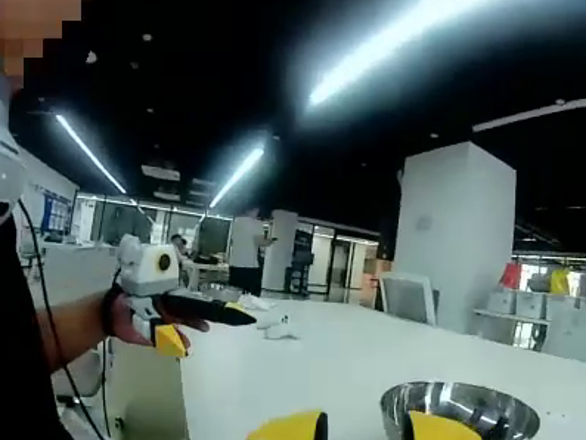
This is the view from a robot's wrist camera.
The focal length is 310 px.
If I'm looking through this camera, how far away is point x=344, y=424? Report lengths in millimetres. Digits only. 397
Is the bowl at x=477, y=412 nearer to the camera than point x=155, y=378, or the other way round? bowl at x=477, y=412
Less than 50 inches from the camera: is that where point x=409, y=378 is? Yes.
